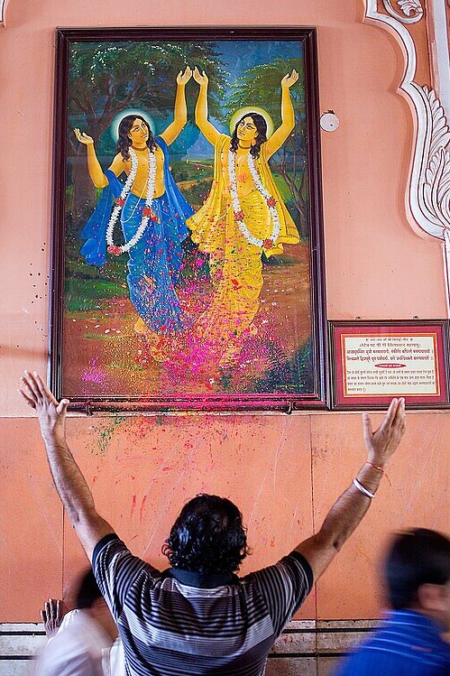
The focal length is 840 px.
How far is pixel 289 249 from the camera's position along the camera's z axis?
370 centimetres

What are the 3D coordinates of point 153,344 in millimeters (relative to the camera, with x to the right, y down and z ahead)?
(-307, 27, 3591)

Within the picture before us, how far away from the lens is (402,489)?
11.6 feet

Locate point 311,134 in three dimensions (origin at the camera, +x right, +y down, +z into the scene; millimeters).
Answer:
(388, -912, 3783)

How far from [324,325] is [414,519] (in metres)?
0.89

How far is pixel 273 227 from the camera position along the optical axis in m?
3.71

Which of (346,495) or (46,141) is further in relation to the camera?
(46,141)

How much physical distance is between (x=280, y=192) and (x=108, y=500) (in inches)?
60.3

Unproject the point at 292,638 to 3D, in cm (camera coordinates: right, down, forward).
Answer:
(27, 120, 337)

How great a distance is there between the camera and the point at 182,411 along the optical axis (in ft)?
11.6

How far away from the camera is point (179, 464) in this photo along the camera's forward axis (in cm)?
350

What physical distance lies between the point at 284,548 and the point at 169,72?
2162 millimetres

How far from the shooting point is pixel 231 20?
153 inches

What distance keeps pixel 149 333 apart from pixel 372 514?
1.21 meters

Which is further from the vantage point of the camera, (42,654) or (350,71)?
(350,71)

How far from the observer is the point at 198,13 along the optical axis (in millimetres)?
3874

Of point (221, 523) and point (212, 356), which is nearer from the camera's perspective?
point (221, 523)

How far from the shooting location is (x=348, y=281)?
369 cm

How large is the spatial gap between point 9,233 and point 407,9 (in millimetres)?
2097

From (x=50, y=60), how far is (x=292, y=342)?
1721 mm

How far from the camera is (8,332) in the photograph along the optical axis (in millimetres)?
3596
